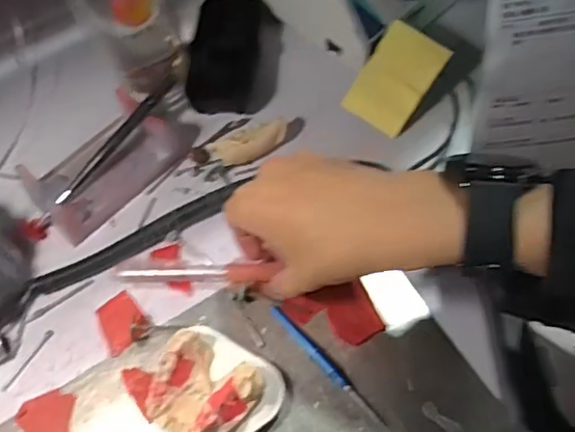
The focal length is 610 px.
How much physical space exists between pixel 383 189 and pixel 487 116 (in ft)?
0.273

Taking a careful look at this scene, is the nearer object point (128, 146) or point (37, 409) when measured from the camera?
point (37, 409)

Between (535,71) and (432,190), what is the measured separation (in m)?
0.089

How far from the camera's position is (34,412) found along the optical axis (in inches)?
15.21

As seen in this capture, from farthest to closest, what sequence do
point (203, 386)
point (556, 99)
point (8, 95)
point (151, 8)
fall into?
point (8, 95)
point (151, 8)
point (203, 386)
point (556, 99)

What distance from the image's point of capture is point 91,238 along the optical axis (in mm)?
440

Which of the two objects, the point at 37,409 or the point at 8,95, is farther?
the point at 8,95

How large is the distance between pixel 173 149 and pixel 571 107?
27.3cm

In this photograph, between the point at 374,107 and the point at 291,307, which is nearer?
the point at 291,307

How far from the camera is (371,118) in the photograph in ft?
1.483

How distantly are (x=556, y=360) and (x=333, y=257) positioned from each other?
153 mm

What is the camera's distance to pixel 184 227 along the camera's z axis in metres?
0.426

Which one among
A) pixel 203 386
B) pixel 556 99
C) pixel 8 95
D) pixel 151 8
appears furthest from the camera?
pixel 8 95

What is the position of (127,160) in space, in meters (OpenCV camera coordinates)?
(-0.118, -0.041, 0.452)

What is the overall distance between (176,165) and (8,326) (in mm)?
156

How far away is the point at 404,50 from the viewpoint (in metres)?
0.442

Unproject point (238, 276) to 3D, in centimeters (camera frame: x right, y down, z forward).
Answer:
(-3.3, 4.0, 40.6)

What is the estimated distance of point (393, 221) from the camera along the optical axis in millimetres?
288

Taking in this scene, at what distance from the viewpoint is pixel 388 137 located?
44.7cm

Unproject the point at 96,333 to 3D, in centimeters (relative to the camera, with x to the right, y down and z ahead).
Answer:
(-12.5, 7.7, 40.6)

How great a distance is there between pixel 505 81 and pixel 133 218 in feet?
0.892

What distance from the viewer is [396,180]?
0.298 metres

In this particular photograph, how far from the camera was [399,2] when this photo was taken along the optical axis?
0.443m
